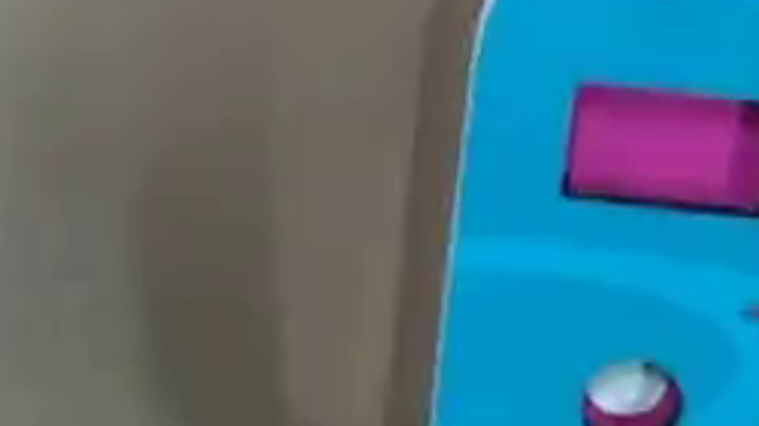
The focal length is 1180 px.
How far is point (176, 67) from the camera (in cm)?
14.2
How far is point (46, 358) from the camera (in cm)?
15.3
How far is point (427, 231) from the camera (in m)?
0.145
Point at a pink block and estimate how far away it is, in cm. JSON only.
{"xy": [645, 146], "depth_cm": 13.5}
